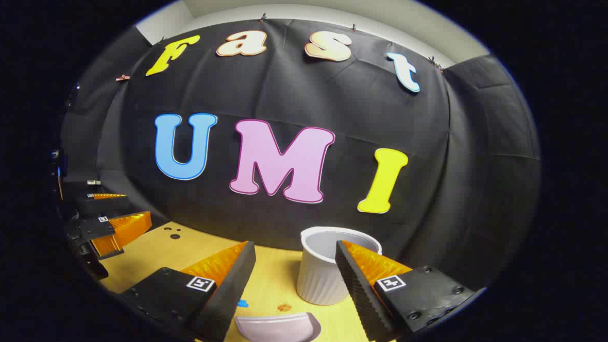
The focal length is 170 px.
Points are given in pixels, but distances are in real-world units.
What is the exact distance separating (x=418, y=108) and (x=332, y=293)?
0.84 meters

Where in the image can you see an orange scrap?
[284,307]

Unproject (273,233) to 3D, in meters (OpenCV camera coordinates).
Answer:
(-0.121, 0.288, 0.622)

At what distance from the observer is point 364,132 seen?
56.4cm

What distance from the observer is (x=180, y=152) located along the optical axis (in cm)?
52.2

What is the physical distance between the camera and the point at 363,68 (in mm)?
519

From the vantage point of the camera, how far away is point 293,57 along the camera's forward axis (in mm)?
495

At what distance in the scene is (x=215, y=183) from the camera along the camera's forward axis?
0.56 m

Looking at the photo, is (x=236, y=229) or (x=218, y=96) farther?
(x=236, y=229)

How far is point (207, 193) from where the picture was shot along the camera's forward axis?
22.57 inches

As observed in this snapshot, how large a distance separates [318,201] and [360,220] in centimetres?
21.0

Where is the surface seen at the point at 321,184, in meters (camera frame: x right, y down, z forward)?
(0.064, 0.054, 0.588)

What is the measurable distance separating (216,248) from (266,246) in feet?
0.73

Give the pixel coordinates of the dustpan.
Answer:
[280, 330]

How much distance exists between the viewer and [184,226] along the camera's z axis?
0.63 m

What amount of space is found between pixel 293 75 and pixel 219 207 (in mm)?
647

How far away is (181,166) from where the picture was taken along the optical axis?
52.7 cm
